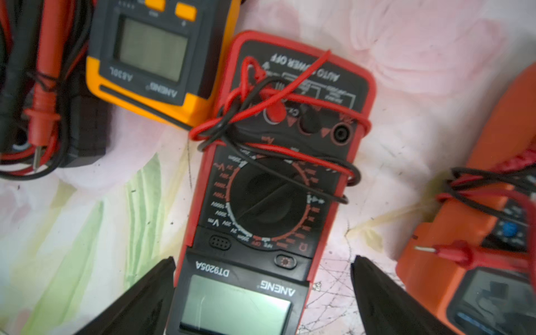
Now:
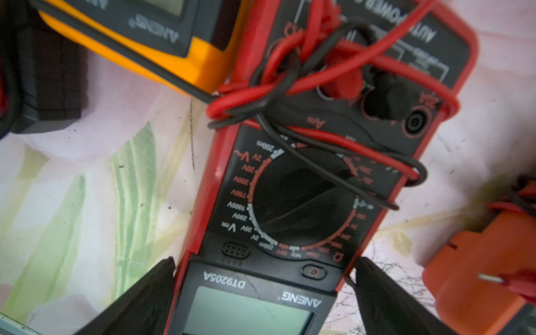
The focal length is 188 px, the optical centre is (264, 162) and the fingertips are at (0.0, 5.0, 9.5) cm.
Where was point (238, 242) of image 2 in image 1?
[221, 235]
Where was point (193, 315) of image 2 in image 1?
[189, 305]
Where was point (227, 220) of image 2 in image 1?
[212, 216]
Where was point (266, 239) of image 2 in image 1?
[242, 231]
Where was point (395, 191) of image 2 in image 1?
[340, 188]
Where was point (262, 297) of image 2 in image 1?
[244, 285]
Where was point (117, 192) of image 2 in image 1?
[129, 213]
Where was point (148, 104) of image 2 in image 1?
[155, 141]
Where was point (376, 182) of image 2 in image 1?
[321, 181]
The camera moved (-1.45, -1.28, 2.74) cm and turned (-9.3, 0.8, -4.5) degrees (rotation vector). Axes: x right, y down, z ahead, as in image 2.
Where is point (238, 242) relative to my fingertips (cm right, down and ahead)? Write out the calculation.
In image 1: (221, 235)
Lens distortion: small
Without the rotation = (221, 235) rotated by (9.3, -0.8, 4.5) degrees = (216, 198)
Disparity in y = 198 - 242 = -44 px
Pixels from centre = 198 - 162 = 36 px
Depth = (focal length * move down - pixels from centre * move ahead) / disparity = (188 * (-1.28) - 36 * 2.74) / (-44) = (-240.64 - 98.64) / (-44) = -339.28 / (-44) = 7.7 cm
Right of the camera ~ -1.1 cm
Down from the camera ~ 3.1 cm
Offset = (right, down, depth) - fingertips = (-1.1, 3.1, 7.7) - (0.0, 5.0, 9.5) = (-1.1, -1.9, -1.8) cm
Between the fingers? no
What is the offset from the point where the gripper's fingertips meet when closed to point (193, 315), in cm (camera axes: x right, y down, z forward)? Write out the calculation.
In image 1: (189, 305)
Lens distortion: small
Without the rotation = (189, 305) rotated by (9.3, -0.8, 4.5) degrees = (185, 257)
Disparity in y = 257 - 315 = -58 px
Pixels from centre = 257 - 162 = 95 px
Depth = (focal length * move down - pixels from centre * move ahead) / disparity = (188 * (-1.28) - 95 * 2.74) / (-58) = (-240.64 - 260.3) / (-58) = -500.94 / (-58) = 8.6 cm
Right of the camera ~ -3.2 cm
Down from the camera ~ 6.6 cm
Offset = (right, down, depth) - fingertips = (-3.2, 6.6, 8.6) - (0.0, 5.0, 9.5) = (-3.2, 1.6, -0.9) cm
Between the fingers? maybe
